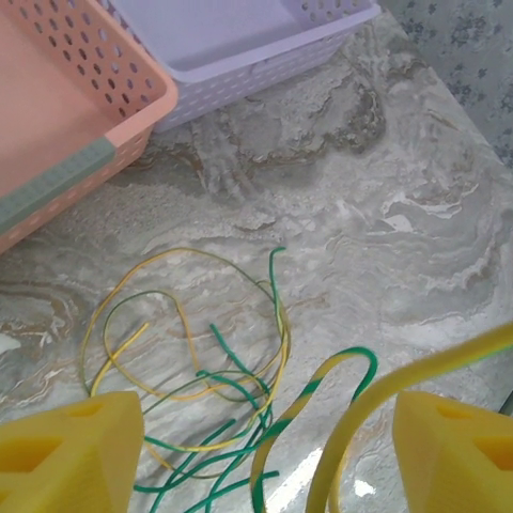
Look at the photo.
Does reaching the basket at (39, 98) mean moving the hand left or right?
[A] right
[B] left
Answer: [B]
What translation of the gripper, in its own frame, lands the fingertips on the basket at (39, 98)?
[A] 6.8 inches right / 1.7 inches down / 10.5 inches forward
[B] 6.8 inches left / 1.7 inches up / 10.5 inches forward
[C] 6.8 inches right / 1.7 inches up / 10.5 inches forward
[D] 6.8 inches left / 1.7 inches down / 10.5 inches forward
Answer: [B]
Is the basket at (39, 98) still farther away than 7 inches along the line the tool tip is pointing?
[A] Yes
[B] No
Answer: [A]
